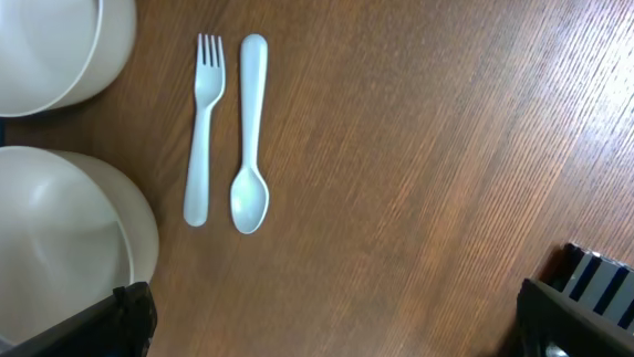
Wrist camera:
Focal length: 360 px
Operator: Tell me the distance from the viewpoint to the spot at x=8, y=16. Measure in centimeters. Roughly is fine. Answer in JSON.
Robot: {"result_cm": 31}
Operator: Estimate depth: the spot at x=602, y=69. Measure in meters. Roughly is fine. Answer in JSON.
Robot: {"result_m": 0.25}
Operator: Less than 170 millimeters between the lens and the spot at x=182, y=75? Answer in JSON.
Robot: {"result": false}
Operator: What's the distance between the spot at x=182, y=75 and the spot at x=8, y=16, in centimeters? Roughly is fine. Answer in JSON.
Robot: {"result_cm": 16}
